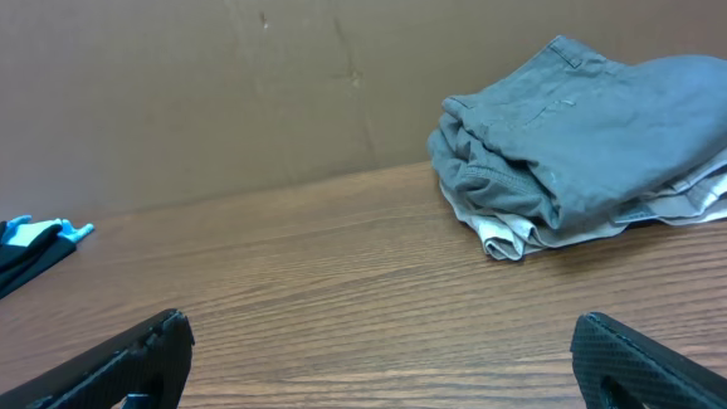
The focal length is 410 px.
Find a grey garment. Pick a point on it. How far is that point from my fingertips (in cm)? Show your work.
Where the fingertips would meet: pixel (380, 333), depth ≈ 9.5 cm
Grey garment: pixel (600, 122), depth ≈ 39.7 cm
Forward = object depth - fingertip depth = 39.7 - 9.5 = 30.2 cm
Right of the fingertips ≈ 21.5 cm
Down from the fingertips ≈ -9.4 cm
Straight-line distance = sqrt(forward^2 + right^2 + down^2) = sqrt(30.2^2 + 21.5^2 + (-9.4)^2) = 38.2 cm
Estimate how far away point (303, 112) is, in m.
0.627
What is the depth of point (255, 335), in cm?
37.4
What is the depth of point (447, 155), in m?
0.507
